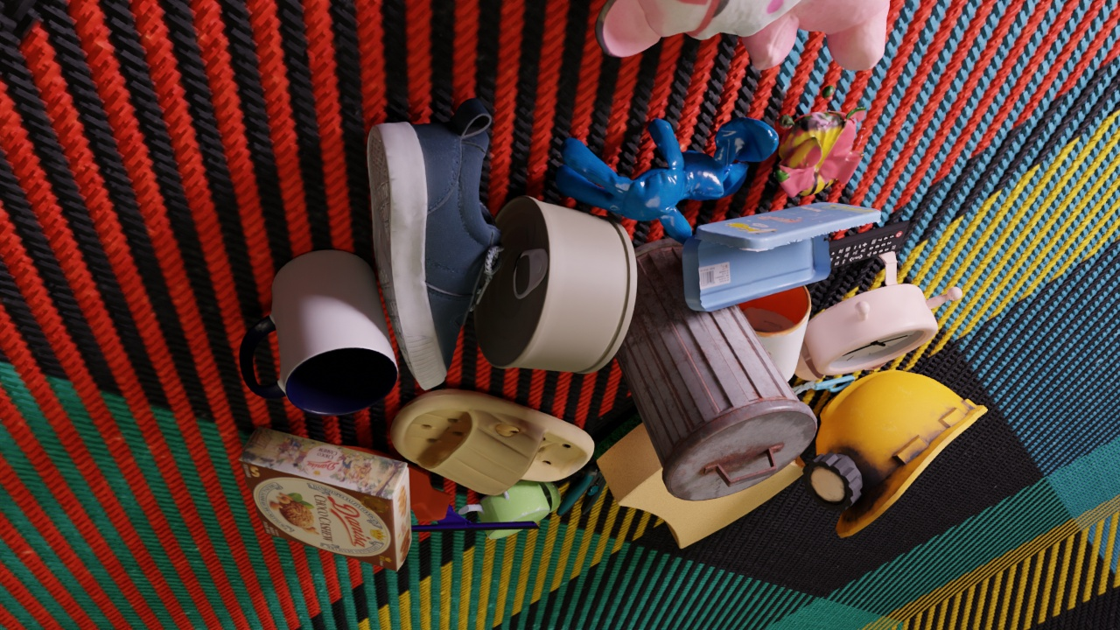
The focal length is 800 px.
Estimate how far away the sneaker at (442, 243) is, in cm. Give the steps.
Edge pixels: (423, 124), (440, 385)
Actual size across the line of sight ≈ 19.1 cm
Size in the image = √((440 − 423)² + (385 − 124)²) = 262 px
Distance from the camera = focal length × actual size ÷ size in the image = 800 × 19.1 ÷ 262 = 58.3 cm
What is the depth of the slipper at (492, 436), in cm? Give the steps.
Edge pixels: (398, 412), (577, 472)
Actual size across the line of sight ≈ 19.7 cm
Size in the image = √((577 − 398)² + (472 − 412)²) = 189 px
Distance from the camera = focal length × actual size ÷ size in the image = 800 × 19.7 ÷ 189 = 83.4 cm
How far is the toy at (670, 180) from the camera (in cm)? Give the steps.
Edge pixels: (561, 151), (777, 148)
Actual size across the line of sight ≈ 16.3 cm
Size in the image = √((777 − 561)² + (151 − 148)²) = 216 px
Distance from the camera = focal length × actual size ÷ size in the image = 800 × 16.3 ÷ 216 = 60.4 cm
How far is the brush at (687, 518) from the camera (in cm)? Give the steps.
Edge pixels: (597, 459), (767, 500)
Actual size across the line of sight ≈ 21.3 cm
Size in the image = √((767 − 597)² + (500 − 459)²) = 175 px
Distance from the camera = focal length × actual size ÷ size in the image = 800 × 21.3 ÷ 175 = 97.4 cm
